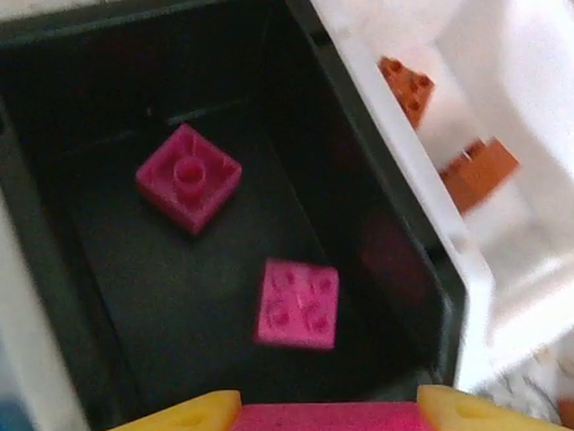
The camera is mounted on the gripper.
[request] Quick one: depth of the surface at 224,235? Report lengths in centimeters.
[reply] About 23.6 centimeters from the camera.
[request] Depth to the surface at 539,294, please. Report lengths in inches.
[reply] Maybe 8.5 inches.
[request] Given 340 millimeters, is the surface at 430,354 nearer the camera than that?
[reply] Yes
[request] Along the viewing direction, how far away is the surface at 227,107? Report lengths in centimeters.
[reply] Close to 25.5 centimeters.
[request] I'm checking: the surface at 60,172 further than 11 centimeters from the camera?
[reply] Yes
